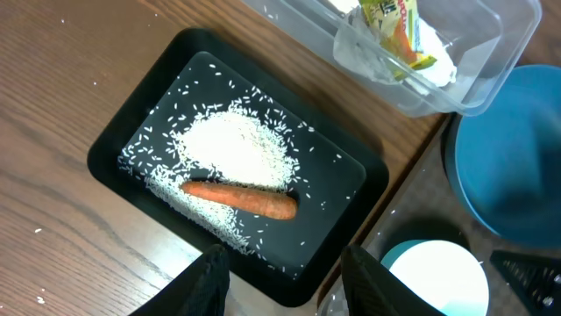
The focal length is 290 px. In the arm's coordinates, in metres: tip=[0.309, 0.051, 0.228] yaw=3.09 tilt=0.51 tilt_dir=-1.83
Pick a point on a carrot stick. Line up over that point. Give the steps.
Carrot stick: pixel (273, 205)
Spot straight below the gripper: (259, 197)
Error right in the picture ≈ 0.015 m
Error up in the picture ≈ -0.009 m
Picture right, in the arm's axes = (cos(yaw), sin(yaw)) = (cos(3.09), sin(3.09)) = (-0.999, 0.052)
Picture up, in the arm's axes = (-sin(yaw), cos(yaw)) = (-0.052, -0.999)
Move = error right × picture right + error up × picture up = 0.015 × (-0.999, 0.052) + (-0.009) × (-0.052, -0.999) = (-0.015, 0.010) m
Target = tip + move = (0.309, 0.051) + (-0.015, 0.010) = (0.294, 0.061) m
Distance to move = √((-0.015)² + 0.010²) = 0.018 m
Already lined up (within 0.02 m)? 0.018 < 0.02, so yes
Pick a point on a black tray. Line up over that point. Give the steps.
Black tray: pixel (326, 223)
Spot straight below the gripper: (259, 197)
Error right in the picture ≈ 0.079 m
Error up in the picture ≈ -0.033 m
Picture right, in the arm's axes = (cos(yaw), sin(yaw)) = (cos(3.09), sin(3.09)) = (-0.999, 0.052)
Picture up, in the arm's axes = (-sin(yaw), cos(yaw)) = (-0.052, -0.999)
Move = error right × picture right + error up × picture up = 0.079 × (-0.999, 0.052) + (-0.033) × (-0.052, -0.999) = (-0.077, 0.037) m
Target = tip + move = (0.309, 0.051) + (-0.077, 0.037) = (0.232, 0.088) m
Distance to move = √((-0.077)² + 0.037²) = 0.085 m
Already lined up (within 0.02 m)? 0.085 ≥ 0.02, so no
